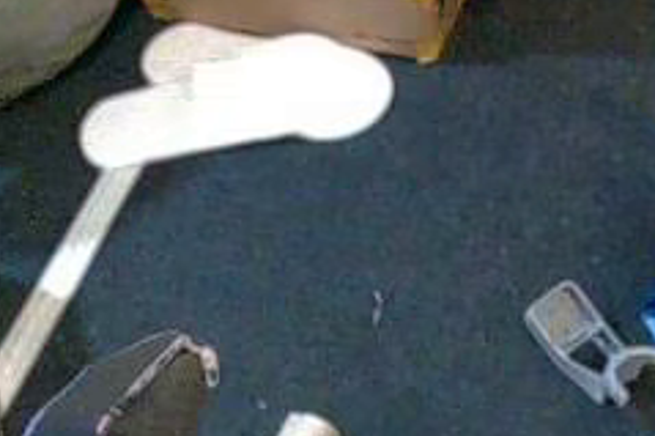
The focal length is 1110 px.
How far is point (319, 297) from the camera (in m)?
0.933
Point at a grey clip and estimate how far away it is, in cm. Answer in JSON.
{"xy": [565, 322], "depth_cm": 86.7}
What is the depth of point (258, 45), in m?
1.080
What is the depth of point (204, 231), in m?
0.982
